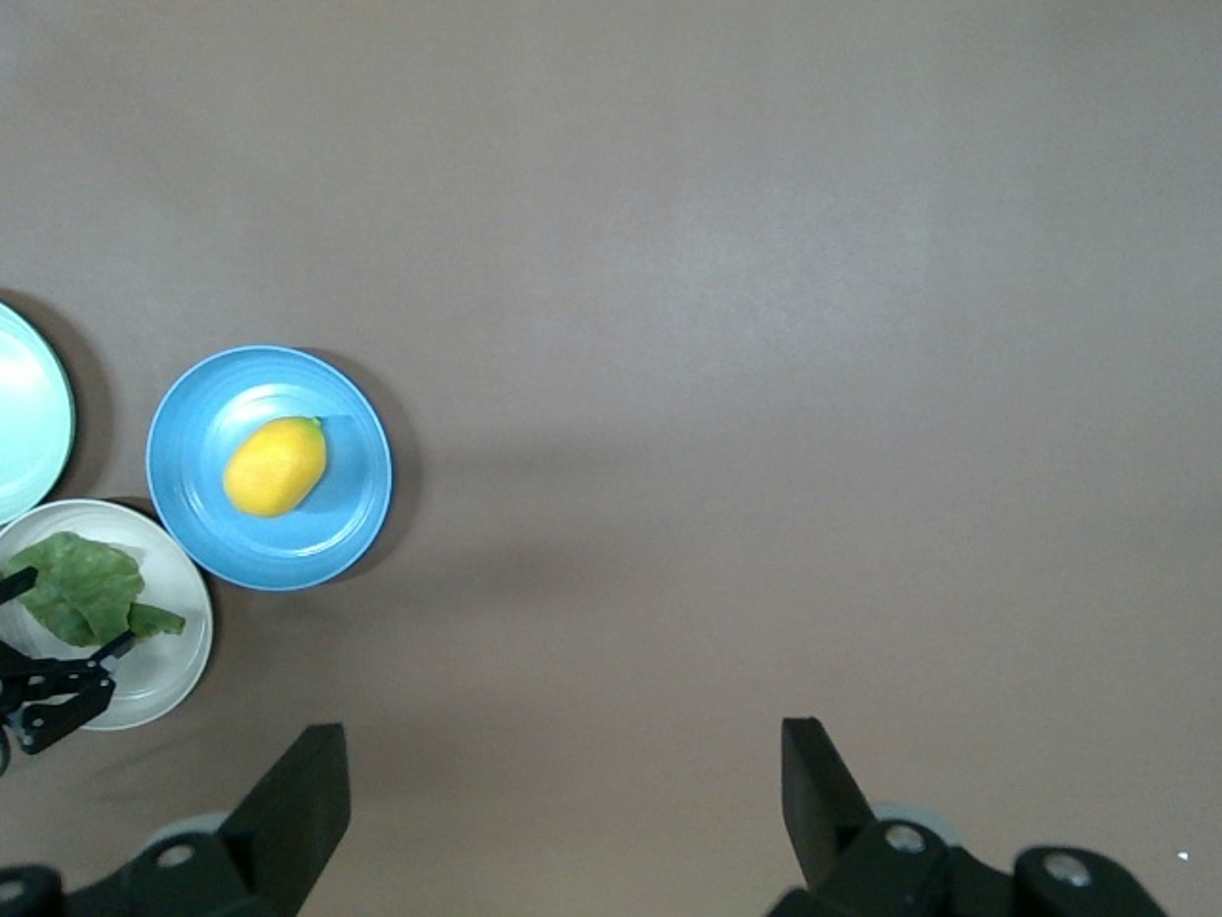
For a 400 mm opening, is the blue plate seen at (249, 386) narrow enough? True or false?
Answer: true
For a two-finger grasp, how wide is the lemon (millimetres)?
Answer: 57 mm
What length does the lemon have (millimetres)?
Answer: 86 mm
Guess how far the lettuce is from the lens. Answer in millimetres.
Answer: 591 mm
How distant is the lemon seen at (277, 467) from the lettuce seen at (83, 597) (millimetres)?
Answer: 220 mm
distance from camera to the lemon (millimetres)?
Answer: 535 mm
